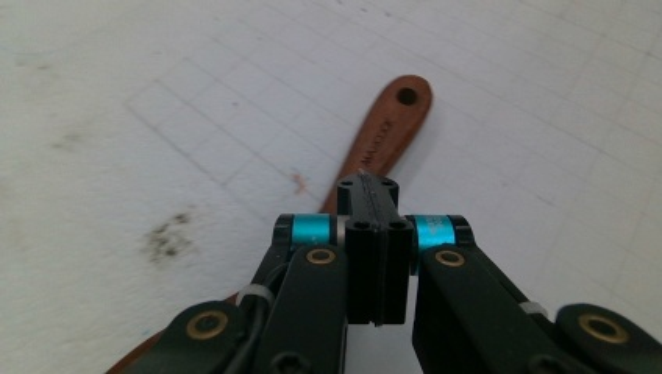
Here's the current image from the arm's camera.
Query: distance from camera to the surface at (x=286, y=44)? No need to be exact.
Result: ~185 millimetres
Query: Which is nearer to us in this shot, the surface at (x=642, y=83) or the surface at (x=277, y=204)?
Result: the surface at (x=277, y=204)
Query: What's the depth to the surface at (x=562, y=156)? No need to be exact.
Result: ~152 millimetres
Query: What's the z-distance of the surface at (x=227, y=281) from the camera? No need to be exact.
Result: ~126 millimetres
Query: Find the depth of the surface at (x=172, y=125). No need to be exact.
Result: ~159 millimetres
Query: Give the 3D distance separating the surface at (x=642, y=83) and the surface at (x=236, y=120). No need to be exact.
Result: ~206 millimetres
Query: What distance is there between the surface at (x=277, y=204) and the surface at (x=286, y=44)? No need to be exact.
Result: ~97 millimetres
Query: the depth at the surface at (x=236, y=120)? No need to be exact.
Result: ~160 millimetres
